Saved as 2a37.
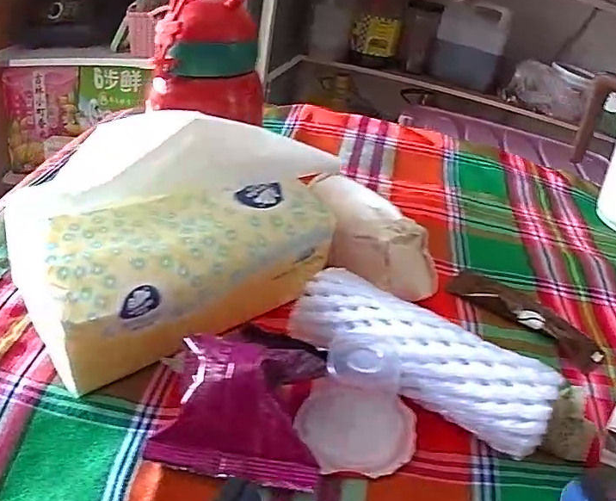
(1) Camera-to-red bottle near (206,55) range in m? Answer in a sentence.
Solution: Relative to the camera, the red bottle near (206,55) sits at a depth of 0.292 m.
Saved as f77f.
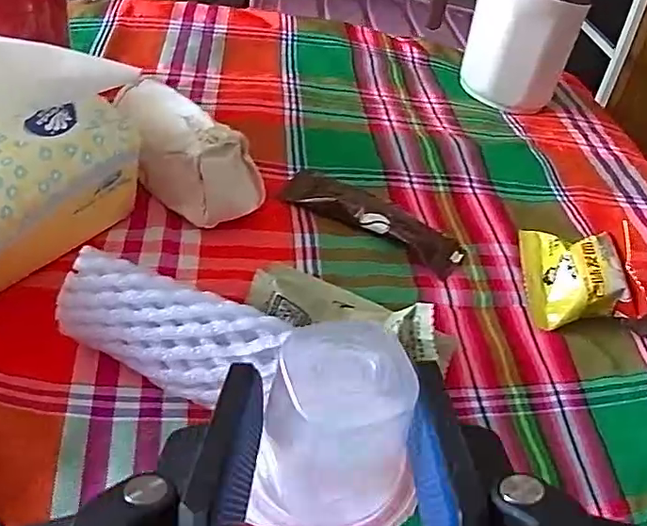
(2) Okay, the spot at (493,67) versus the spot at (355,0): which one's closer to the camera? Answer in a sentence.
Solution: Looking at the spot at (493,67) and the spot at (355,0), the camera sits closer to the spot at (493,67).
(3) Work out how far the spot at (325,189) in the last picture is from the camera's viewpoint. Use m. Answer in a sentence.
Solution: The spot at (325,189) in the last picture has a depth from the camera of 0.286 m.
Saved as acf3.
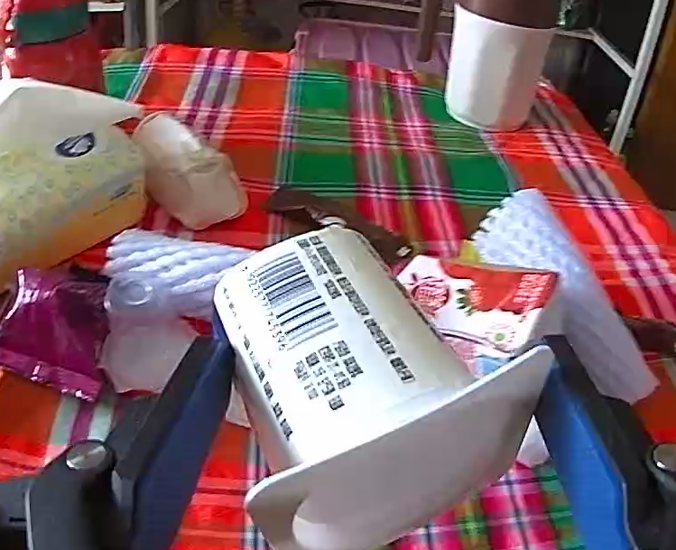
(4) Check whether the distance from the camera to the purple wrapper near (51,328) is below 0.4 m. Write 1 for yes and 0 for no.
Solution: 1
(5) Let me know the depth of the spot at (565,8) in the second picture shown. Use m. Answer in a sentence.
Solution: The estimated depth of the spot at (565,8) in the second picture shown from the camera is 0.342 m.
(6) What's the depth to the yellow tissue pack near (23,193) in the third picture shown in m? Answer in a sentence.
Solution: Along the camera's viewing axis, the yellow tissue pack near (23,193) in the third picture shown is 0.238 m out.
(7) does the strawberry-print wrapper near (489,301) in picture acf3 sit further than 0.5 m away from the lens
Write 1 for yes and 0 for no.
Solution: 0
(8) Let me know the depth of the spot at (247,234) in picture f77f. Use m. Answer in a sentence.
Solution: Looking through the camera, the spot at (247,234) in picture f77f is about 0.257 m away.
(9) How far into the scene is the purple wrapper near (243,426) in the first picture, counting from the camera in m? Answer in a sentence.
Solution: Measured from the camera, the purple wrapper near (243,426) in the first picture is 0.169 m away.
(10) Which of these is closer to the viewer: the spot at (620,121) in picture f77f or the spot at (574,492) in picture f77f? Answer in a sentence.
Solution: Comparing the spot at (620,121) in picture f77f with the spot at (574,492) in picture f77f, the nearer to the camera is the spot at (574,492) in picture f77f.
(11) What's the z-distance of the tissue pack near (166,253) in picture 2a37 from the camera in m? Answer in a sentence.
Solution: Relative to the camera, the tissue pack near (166,253) in picture 2a37 sits at a depth of 0.200 m.
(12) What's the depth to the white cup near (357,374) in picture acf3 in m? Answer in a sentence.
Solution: The scene depth at the white cup near (357,374) in picture acf3 is 0.100 m.
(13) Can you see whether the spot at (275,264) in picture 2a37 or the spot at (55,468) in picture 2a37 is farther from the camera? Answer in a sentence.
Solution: Comparing the spot at (55,468) in picture 2a37 and the spot at (275,264) in picture 2a37, the more distant object is the spot at (275,264) in picture 2a37.
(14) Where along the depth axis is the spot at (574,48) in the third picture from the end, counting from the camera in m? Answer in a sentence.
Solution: Seen from the camera, the spot at (574,48) in the third picture from the end lies at a depth of 1.188 m.
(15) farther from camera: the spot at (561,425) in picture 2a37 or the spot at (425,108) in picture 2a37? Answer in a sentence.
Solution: Ranking the spot at (561,425) in picture 2a37 and the spot at (425,108) in picture 2a37 by depth, the farther comes out as the spot at (425,108) in picture 2a37.
